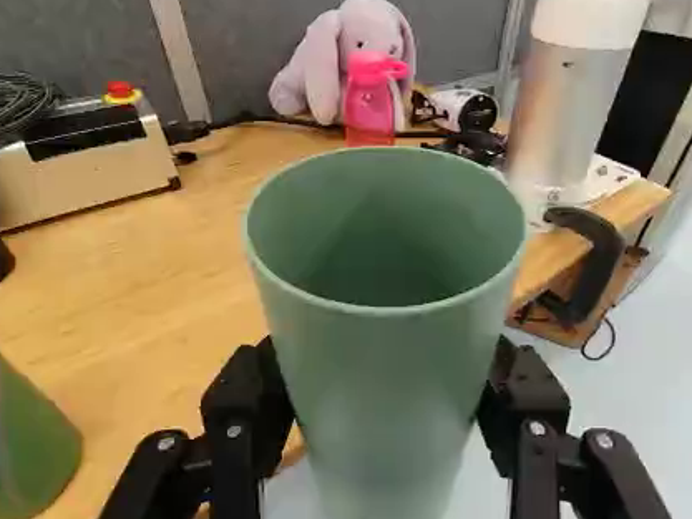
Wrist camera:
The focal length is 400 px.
**Range to the light wooden table seen at x=176, y=249 in mm? Roughly is fine.**
482 millimeters

**Is it the spot at pixel x=626, y=468 or the spot at pixel x=586, y=120 that's closer to the camera?**
The spot at pixel x=626, y=468

**The spot at pixel x=586, y=120 and the light wooden table seen at x=176, y=249: distance in mm? Roughly is fine.**
509 millimeters

